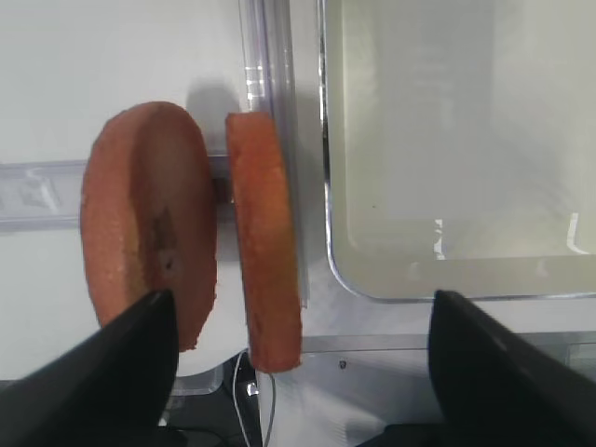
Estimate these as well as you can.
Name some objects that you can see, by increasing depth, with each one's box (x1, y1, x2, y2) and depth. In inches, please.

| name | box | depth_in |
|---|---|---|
| brown curved block | [226, 113, 302, 372] | 5.2 |
| brown curved block | [81, 102, 216, 351] | 5.4 |
| clear plastic strip | [238, 0, 309, 307] | 8.0 |
| clear plastic tray | [320, 0, 596, 300] | 8.4 |
| clear plastic strip | [0, 156, 229, 233] | 9.2 |

